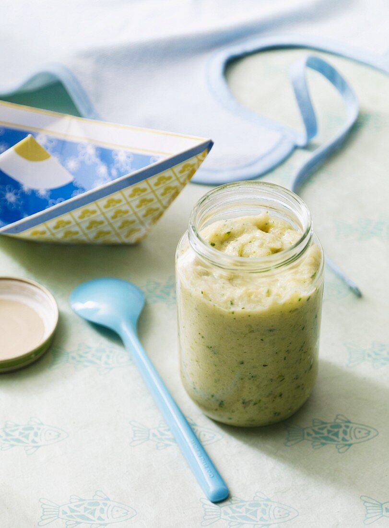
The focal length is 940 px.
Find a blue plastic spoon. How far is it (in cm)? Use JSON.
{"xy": [124, 321], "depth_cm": 44.9}
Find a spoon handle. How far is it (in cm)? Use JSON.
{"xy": [177, 421], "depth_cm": 41.0}
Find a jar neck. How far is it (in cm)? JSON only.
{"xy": [248, 207], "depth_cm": 40.8}
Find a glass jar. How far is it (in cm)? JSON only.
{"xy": [250, 310], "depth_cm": 36.7}
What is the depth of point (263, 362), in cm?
38.5
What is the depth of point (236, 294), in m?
0.37
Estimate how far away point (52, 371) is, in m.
0.44
